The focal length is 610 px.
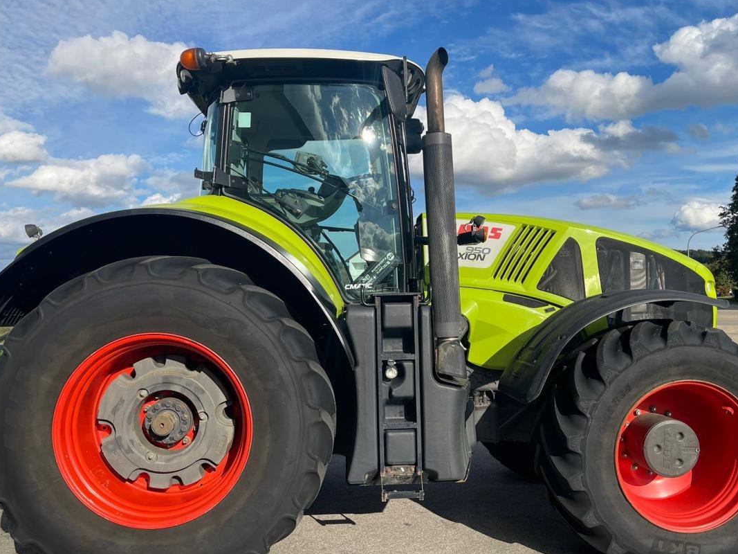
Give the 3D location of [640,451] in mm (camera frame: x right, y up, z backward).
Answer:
(1228, -789, -2703)

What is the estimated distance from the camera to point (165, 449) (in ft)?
8.63

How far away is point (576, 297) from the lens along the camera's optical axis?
3.31 metres

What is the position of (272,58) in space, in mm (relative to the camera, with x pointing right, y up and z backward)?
(-480, 1092, -3104)

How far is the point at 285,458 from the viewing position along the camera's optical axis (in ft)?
8.09

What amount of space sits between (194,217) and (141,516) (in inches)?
49.0

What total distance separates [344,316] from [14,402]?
136cm

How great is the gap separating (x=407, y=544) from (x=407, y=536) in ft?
0.33

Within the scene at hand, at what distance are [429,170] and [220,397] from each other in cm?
135

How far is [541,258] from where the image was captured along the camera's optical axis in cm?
336

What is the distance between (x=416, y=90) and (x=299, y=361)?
63.9 inches

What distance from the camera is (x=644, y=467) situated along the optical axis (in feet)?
9.01

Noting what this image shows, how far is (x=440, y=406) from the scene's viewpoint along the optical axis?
261 cm

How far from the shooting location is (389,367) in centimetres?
265

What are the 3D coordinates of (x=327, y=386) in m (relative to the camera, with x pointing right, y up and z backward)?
(-0.17, -0.45, -2.53)

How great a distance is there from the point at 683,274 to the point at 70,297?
3147 mm

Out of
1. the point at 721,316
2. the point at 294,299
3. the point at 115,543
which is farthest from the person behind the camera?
the point at 721,316

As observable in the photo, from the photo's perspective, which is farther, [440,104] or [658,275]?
[658,275]

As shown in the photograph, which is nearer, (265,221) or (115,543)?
(115,543)

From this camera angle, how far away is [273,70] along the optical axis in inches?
125

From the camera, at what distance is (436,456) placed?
2590 mm

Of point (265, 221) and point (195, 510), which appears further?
point (265, 221)

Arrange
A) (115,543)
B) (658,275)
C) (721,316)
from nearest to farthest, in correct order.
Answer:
(115,543) → (658,275) → (721,316)
